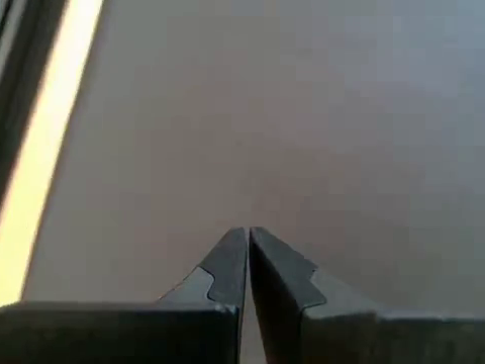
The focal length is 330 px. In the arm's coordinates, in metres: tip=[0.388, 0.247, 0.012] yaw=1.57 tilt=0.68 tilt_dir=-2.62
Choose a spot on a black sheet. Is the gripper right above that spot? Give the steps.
Black sheet: pixel (347, 120)
Going straight down, the gripper lands at: (255, 243)
Error right in the picture: about 0.035 m
Error up in the picture: about 0.041 m
Picture right, in the arm's axes = (cos(yaw), sin(yaw)) = (cos(1.57), sin(1.57)) = (0.001, 1.000)
Picture up, in the arm's axes = (-sin(yaw), cos(yaw)) = (-1.000, 0.001)
Move = error right * picture right + error up * picture up = 0.035 * (0.001, 1.000) + 0.041 * (-1.000, 0.001) = (-0.041, 0.035) m
New position = tip + move = (0.388, 0.247) + (-0.041, 0.035) = (0.347, 0.282) m
Distance to move = sqrt((-0.041)^2 + 0.035^2) = 0.054 m
Lined up (within 0.02 m)? 0.054 >= 0.02, so no
